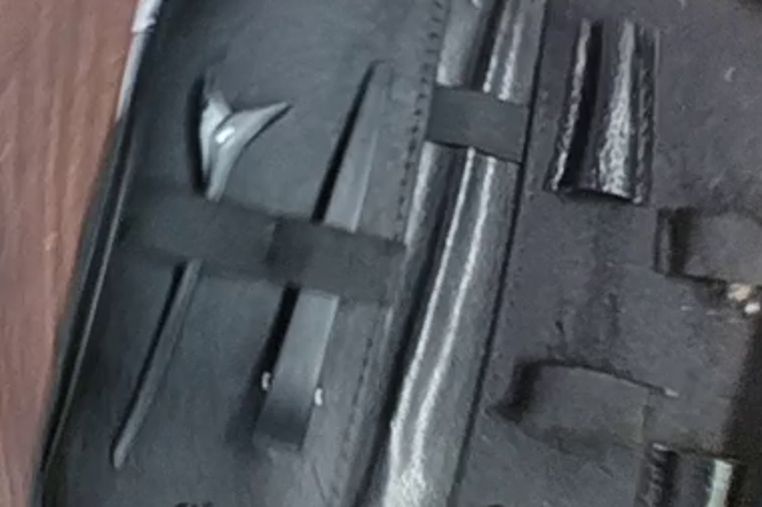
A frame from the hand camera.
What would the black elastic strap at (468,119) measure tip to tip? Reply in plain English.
The span of the black elastic strap at (468,119) along its longest direction is 0.029 m.
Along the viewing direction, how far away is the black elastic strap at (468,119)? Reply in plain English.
The distance from the camera to the black elastic strap at (468,119) comes out to 0.195 m.
